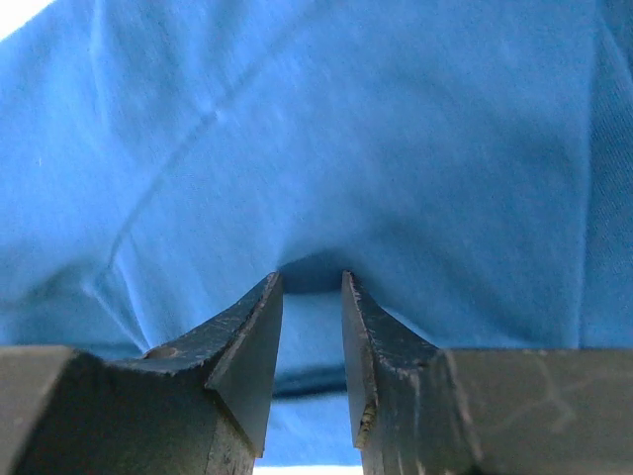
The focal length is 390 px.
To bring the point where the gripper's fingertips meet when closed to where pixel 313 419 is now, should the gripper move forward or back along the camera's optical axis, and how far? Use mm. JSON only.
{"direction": "forward", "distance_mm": 27}

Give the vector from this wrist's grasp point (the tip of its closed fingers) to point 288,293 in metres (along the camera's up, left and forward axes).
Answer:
(-0.004, 0.009, 0.002)

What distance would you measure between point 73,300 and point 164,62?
140 mm

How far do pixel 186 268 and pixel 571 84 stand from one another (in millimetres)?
142

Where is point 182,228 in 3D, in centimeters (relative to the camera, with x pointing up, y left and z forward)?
(0.3, 5.4, 14.9)

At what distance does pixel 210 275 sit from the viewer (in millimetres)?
154

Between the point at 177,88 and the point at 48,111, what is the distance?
0.217 feet

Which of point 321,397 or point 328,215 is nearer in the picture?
point 328,215

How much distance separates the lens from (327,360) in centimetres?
16.0

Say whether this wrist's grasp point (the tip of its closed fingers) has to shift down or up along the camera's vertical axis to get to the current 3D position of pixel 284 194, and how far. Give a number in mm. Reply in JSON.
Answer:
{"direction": "up", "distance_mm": 32}

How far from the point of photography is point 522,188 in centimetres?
11.5

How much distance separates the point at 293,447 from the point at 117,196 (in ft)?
0.466

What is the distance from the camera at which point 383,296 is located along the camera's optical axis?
14.0 centimetres

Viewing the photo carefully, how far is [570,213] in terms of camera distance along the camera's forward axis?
11.5 cm

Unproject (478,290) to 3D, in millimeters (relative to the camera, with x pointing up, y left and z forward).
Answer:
(-18, -52, 130)

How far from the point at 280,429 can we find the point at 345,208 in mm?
119

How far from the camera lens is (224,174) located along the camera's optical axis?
0.440 ft

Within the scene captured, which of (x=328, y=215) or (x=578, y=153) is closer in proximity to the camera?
(x=578, y=153)

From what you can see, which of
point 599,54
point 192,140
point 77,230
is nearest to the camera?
point 599,54

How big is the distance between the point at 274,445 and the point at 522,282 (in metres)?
0.144

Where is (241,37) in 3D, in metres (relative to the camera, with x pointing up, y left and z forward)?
(0.056, 0.023, 0.109)

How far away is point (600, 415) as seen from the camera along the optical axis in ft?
0.100

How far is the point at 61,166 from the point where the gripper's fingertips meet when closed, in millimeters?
109

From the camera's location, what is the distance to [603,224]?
0.372 ft

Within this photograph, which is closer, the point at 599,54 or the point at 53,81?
the point at 599,54

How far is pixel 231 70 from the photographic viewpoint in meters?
0.115

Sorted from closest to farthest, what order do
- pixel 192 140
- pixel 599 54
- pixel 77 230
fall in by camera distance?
1. pixel 599 54
2. pixel 192 140
3. pixel 77 230
